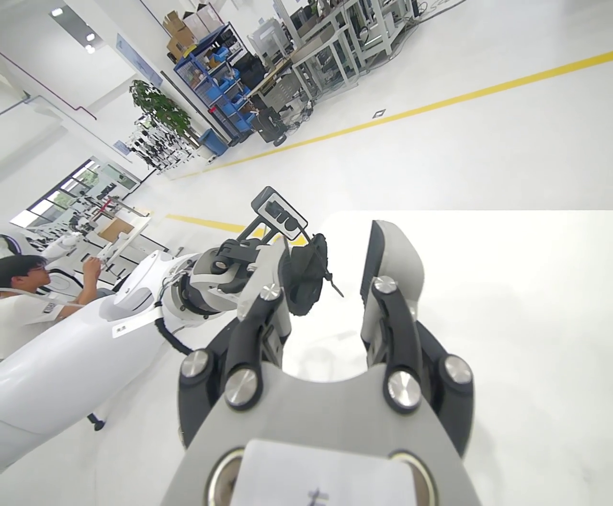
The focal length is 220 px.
Check if the spot at pixel x=391, y=209 is closer to camera than the spot at pixel x=148, y=38.
Answer: Yes
Distance from the spot at pixel x=428, y=51 to the spot at pixel x=148, y=38, in meters? Number only.
Answer: 4.74
So how far away from us is the spot at pixel x=552, y=143 in this picture, in meters? Number only.
Answer: 1.15
The spot at pixel x=304, y=89 — depth, in meters? Number only.
Answer: 3.57
Which has the larger depth value, the spot at pixel x=385, y=53 or the spot at pixel x=234, y=229?
Answer: spot at pixel x=385, y=53
I'm checking: the spot at pixel x=428, y=51 further than 5 metres from the camera?
Answer: No
